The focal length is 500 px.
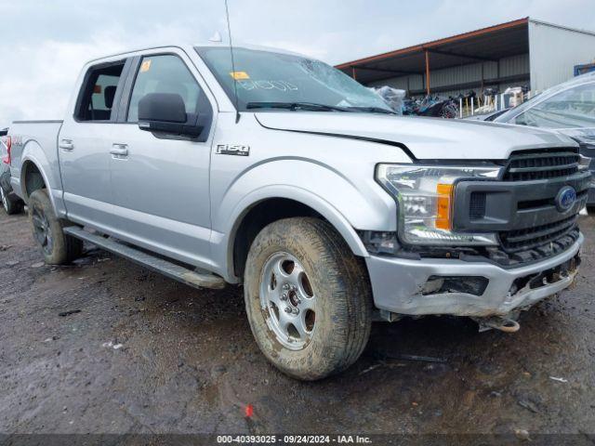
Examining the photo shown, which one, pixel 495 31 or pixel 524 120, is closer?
pixel 524 120

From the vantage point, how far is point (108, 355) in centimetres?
310

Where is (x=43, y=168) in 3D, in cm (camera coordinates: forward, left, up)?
(481, 244, 52)

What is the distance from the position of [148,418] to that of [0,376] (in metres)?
1.13

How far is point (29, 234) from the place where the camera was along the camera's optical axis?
23.9 ft

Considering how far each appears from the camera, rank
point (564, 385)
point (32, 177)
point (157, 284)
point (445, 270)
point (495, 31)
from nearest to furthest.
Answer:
point (445, 270)
point (564, 385)
point (157, 284)
point (32, 177)
point (495, 31)

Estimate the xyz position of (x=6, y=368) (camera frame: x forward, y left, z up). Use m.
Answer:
(3.03, 1.76, -0.88)

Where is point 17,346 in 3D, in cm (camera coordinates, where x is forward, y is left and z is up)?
(334, 187, -82)

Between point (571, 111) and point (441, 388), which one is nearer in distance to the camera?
point (441, 388)

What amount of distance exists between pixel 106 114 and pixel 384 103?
2449mm

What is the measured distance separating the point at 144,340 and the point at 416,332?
1.76 m

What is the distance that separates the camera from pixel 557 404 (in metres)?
2.34

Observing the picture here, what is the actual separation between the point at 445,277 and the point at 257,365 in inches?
50.0

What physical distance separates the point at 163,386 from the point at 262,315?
65cm

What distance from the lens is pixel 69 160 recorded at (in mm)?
4316

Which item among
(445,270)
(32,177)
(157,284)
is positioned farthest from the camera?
(32,177)

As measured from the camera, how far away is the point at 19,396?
2.71m

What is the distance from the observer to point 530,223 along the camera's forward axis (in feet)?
7.45

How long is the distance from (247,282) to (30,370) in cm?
144

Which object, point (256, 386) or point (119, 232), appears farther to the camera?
point (119, 232)

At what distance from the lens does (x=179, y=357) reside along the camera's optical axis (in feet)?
9.96

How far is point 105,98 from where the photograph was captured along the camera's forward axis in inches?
182

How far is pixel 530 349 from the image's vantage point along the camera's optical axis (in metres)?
2.86
